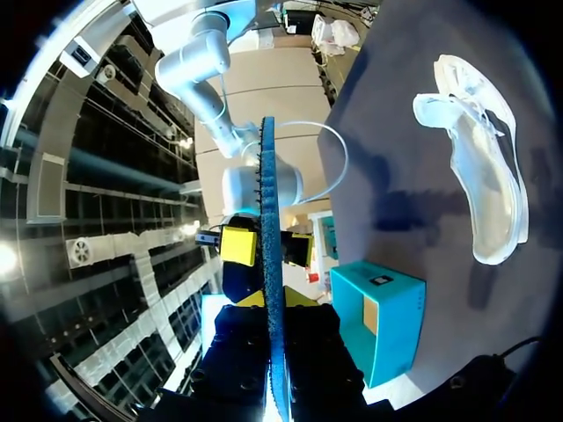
Which of the two, point <220, 205> or point <427, 185>, is further from the camera? Answer: Point <220, 205>.
Check whether the distance from the camera to point <244, 286> is below 90mm. Answer: No.
Depth of point <341, 120> from the viewer? Answer: About 626mm.
Not the pixel distance, the real one: how far is point <377, 341> from point <122, 225>? Answer: About 5480mm.
distance from camera to point <377, 341>? Answer: About 292mm.
Give me the depth of point <421, 152>. Answer: About 284mm.
Depth to point <122, 225>, please. Answer: About 3616mm.
Any idea how far point <244, 286> is from point <427, 185>? Answer: About 384mm.
